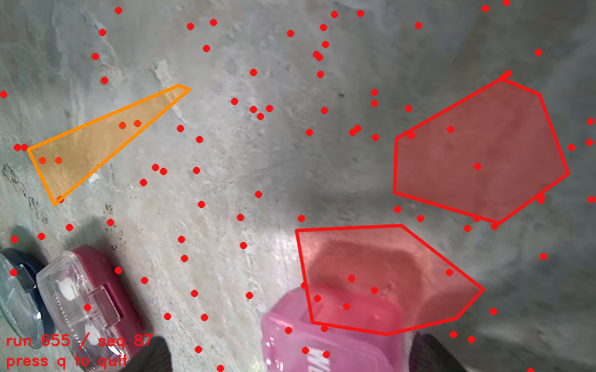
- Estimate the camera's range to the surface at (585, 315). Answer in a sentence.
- From the lens, the surface at (585, 315) is about 84 mm away.
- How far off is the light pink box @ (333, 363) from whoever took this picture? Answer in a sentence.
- The camera is separated from the light pink box @ (333, 363) by 94 mm.
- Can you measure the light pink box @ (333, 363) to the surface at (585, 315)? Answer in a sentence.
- The Euclidean distance from the light pink box @ (333, 363) to the surface at (585, 315) measures 62 mm.
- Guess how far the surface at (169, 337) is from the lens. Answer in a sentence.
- Measured from the camera, the surface at (169, 337) is 175 mm away.
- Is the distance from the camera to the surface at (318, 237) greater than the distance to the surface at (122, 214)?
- no
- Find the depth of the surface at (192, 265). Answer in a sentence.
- From where the picture was taken, the surface at (192, 265) is about 148 mm away.
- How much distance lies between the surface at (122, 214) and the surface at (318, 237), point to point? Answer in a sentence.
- Taking depth into account, the surface at (122, 214) and the surface at (318, 237) are 110 mm apart.
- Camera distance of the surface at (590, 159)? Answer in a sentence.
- Seen from the camera, the surface at (590, 159) lies at a depth of 74 mm.
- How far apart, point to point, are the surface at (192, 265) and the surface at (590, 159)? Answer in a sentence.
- From the surface at (192, 265) to the surface at (590, 159) it is 139 mm.
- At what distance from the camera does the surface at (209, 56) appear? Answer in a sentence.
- The camera sees the surface at (209, 56) at a depth of 110 mm.
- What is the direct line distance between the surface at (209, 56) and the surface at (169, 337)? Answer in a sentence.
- A string stretched from the surface at (209, 56) to the surface at (169, 337) would measure 140 mm.
